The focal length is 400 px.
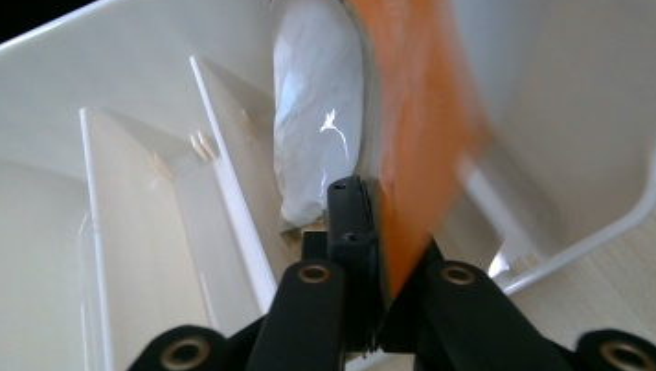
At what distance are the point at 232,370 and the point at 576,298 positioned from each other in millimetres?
142

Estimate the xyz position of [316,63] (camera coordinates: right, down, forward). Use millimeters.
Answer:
(-3, -32, 104)

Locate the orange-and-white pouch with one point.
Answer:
[410,98]

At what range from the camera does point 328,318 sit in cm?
6.0

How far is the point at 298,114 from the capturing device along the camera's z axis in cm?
11.0

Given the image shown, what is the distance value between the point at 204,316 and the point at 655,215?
0.19m

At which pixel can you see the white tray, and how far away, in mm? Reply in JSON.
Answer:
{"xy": [568, 70], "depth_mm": 131}

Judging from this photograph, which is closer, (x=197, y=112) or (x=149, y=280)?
(x=149, y=280)

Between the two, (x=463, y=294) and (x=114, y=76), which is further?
(x=114, y=76)

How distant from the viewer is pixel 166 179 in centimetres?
20.0

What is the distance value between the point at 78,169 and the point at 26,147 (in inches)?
0.93

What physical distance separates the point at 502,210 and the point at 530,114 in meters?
0.04

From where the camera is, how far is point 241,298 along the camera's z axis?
6.79 inches

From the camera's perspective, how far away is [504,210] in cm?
16.9

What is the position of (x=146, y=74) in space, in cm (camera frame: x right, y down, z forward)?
(-7.6, -4.6, 16.4)

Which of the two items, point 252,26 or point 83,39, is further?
point 252,26

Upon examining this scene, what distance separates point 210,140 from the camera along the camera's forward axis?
203mm

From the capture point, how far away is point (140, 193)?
0.548ft

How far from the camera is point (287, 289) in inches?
2.64

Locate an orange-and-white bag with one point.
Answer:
[410,133]
